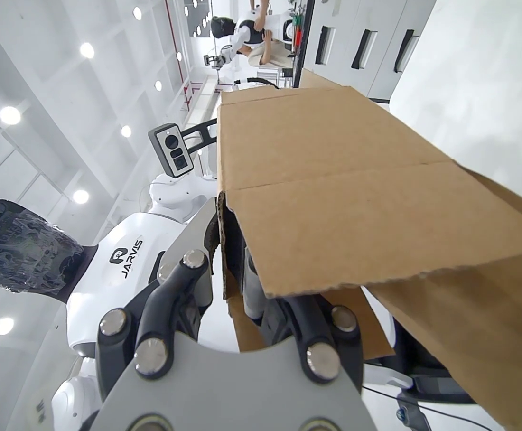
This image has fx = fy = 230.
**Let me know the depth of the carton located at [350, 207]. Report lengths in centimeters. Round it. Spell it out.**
ten centimetres

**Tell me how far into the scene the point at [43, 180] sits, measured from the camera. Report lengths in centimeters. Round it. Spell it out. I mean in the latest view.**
three hundred fifty-two centimetres

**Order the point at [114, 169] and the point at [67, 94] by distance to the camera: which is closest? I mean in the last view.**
the point at [67, 94]

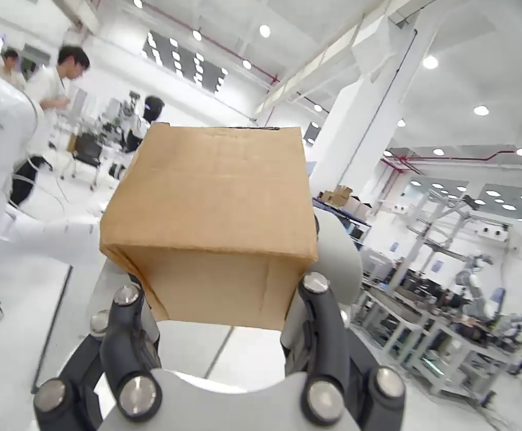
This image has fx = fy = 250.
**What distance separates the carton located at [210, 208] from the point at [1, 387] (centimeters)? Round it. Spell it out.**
one hundred sixty-four centimetres

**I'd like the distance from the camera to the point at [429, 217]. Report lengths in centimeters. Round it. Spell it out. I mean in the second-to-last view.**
nine centimetres

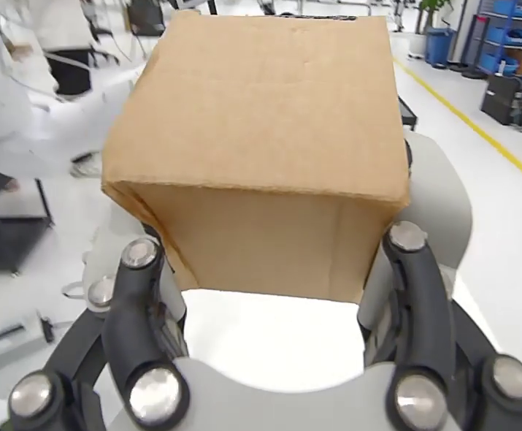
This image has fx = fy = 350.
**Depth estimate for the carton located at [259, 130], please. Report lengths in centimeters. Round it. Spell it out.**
nine centimetres

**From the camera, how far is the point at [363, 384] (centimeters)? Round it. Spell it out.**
seven centimetres

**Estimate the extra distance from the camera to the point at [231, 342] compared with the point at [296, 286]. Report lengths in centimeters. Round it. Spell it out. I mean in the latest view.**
fifty-two centimetres

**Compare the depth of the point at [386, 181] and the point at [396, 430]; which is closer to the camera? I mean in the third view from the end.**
the point at [386, 181]

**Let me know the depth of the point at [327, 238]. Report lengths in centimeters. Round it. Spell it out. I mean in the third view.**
ten centimetres

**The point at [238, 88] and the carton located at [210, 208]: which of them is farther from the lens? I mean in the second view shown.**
the point at [238, 88]

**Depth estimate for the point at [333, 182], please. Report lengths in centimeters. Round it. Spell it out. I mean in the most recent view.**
eight centimetres

